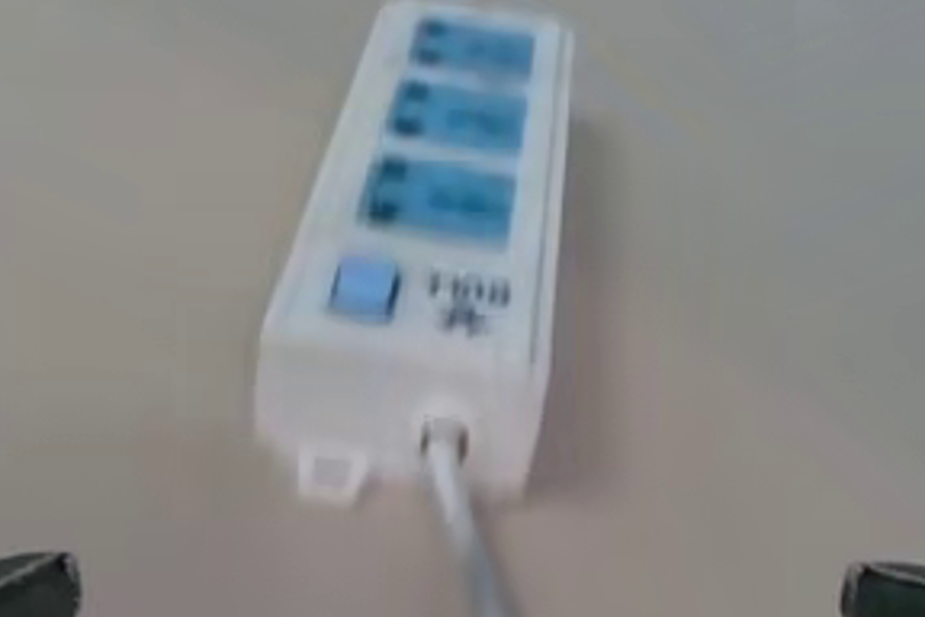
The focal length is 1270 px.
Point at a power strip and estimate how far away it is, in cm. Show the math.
Pixel: (406, 322)
Endpoints: (298, 237), (552, 274)
Size in the image = √((552 - 298)² + (274 - 237)²) = 257 px
True size ≈ 5.7 cm
Depth = focal length · true size / size in the image = 1270 · 5.7 / 257 = 28.2 cm
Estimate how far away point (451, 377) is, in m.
0.26
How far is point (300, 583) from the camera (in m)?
0.26
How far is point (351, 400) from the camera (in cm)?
26.7
